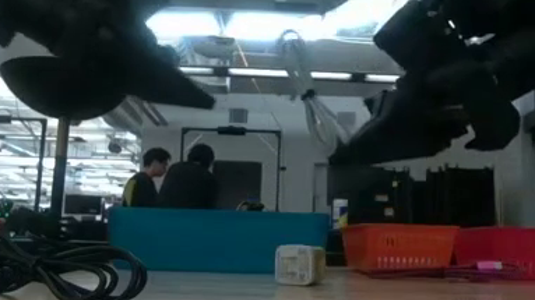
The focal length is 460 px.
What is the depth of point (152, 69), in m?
0.395
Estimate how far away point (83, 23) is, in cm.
32.7
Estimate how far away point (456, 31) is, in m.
0.336
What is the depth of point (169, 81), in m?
0.394
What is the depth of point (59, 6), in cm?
39.6
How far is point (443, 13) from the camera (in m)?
0.333
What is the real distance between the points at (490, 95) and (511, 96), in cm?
10.0
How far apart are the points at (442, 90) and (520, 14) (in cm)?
12.9
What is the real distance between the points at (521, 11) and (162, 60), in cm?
30.7
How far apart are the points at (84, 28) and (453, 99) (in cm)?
27.3
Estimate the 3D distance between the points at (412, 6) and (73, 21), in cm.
25.0
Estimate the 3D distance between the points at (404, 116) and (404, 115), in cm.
0.3
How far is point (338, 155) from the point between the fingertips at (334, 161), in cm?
0.7
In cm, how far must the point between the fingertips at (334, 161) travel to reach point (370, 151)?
3.0
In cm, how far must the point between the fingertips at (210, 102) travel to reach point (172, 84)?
3.8
